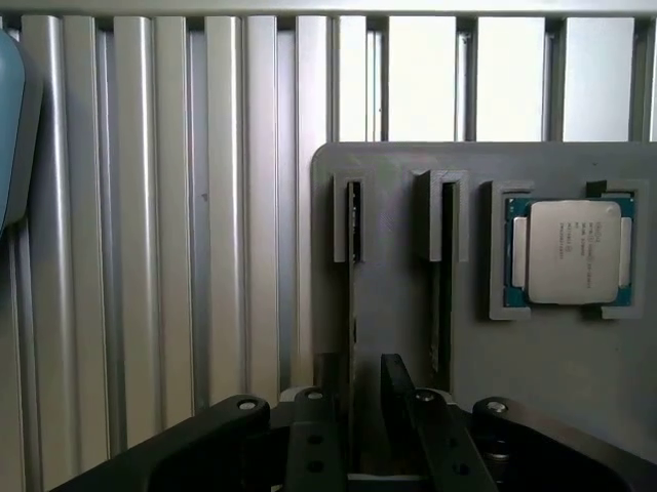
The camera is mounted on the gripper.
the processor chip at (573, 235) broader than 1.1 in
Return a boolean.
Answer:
True
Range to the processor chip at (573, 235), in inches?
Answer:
It's 6.4 in away.
